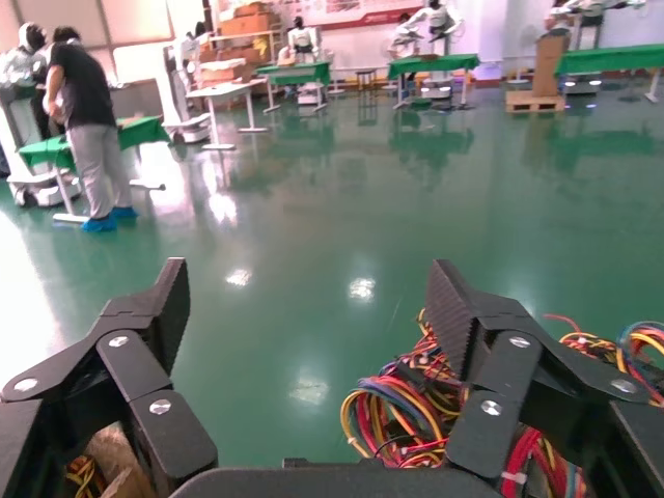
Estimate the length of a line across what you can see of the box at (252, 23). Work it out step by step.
Actual span ≈ 96.5 cm
Endpoints: (220, 29), (271, 20)
Span in the image = √((271 − 220)² + (29 − 20)²) = 52 px
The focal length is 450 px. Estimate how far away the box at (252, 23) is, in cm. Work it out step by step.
Distance from the camera = focal length × actual span / span in the image = 450 × 96.5 / 52 = 835.1 cm
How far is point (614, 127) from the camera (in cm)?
484.5
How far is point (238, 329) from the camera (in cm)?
229.2
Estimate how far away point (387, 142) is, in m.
5.332
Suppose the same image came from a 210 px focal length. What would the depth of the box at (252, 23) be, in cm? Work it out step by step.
Distance from the camera = focal length × actual span / span in the image = 210 × 96.5 / 52 = 389.7 cm
